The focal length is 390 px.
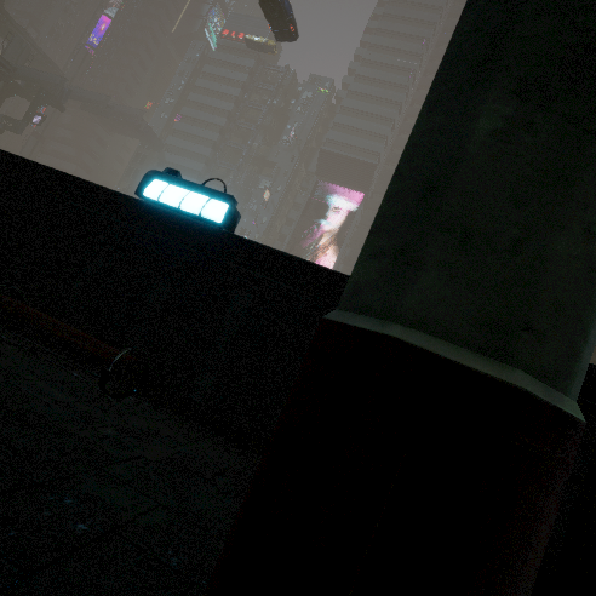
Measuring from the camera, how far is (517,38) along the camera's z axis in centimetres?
127

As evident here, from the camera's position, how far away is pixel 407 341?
1.07 m

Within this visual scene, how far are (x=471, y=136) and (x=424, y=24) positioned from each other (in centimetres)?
7837

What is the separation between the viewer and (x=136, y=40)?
260 feet

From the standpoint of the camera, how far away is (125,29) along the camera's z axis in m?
76.0

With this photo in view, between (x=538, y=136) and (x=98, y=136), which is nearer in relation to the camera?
(x=538, y=136)

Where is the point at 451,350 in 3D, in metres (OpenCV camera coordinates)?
(0.42, 0.15, 1.06)

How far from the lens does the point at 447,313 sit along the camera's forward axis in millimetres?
1102

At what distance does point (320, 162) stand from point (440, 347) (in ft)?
213

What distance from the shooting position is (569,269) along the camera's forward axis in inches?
43.5

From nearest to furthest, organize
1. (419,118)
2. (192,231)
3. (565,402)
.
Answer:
(565,402) < (419,118) < (192,231)

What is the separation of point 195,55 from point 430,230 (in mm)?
87708

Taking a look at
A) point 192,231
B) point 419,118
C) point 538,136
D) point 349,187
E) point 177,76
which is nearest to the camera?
point 538,136

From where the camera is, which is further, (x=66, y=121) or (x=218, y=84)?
(x=66, y=121)

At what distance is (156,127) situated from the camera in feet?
234

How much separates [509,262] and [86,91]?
217ft

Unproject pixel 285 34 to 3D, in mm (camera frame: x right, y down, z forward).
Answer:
(-824, -16653, 25197)

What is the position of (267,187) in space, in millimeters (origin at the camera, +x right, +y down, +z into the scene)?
(-5023, -17801, 63163)

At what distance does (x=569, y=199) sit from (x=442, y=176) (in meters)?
0.36

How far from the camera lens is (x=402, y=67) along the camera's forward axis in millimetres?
62387

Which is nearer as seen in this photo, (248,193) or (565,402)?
(565,402)

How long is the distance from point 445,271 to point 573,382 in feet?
1.61

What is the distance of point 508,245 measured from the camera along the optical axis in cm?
112
